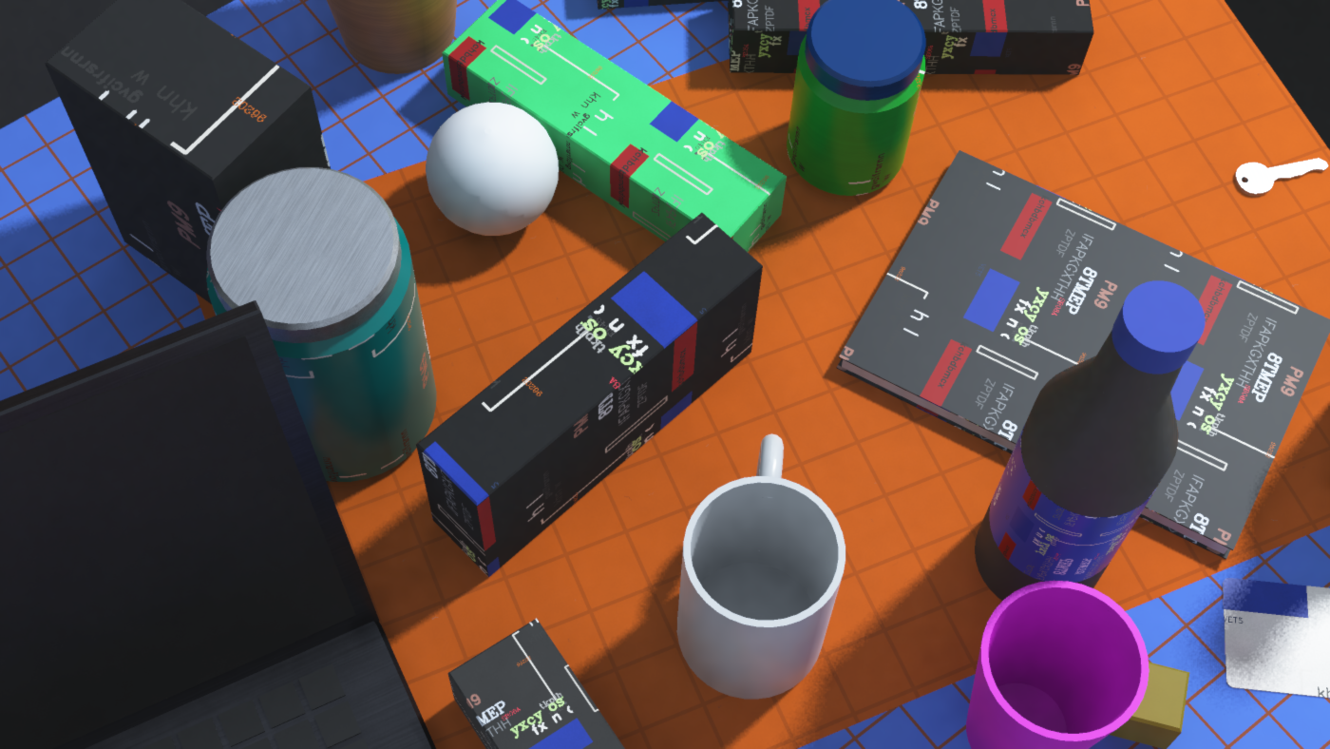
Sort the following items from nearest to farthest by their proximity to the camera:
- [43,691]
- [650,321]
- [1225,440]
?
[43,691] < [650,321] < [1225,440]

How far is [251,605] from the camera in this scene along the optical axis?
809 millimetres

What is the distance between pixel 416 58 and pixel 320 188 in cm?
22.3

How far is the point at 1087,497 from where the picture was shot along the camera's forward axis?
2.474 feet

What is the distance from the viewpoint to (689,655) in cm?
84.4

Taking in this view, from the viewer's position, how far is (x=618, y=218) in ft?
3.17

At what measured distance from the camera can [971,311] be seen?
3.055 feet

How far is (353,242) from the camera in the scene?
0.78 metres

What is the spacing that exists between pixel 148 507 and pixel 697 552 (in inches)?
9.30

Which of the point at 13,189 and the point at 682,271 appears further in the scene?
the point at 13,189

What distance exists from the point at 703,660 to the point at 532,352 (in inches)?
6.17

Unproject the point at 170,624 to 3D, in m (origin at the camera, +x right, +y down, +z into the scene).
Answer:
(-0.211, 0.106, 0.794)

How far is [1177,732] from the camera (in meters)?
0.82

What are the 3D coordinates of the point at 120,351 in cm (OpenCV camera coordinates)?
(-27.0, -1.2, 92.4)

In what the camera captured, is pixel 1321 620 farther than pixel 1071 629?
Yes

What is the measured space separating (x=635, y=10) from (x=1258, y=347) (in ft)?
1.24

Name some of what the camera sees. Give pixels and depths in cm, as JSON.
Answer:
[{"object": "jar", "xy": [855, 94], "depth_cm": 89.6}, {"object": "cup", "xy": [1055, 670], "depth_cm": 83.0}]

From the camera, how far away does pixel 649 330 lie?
0.84 m
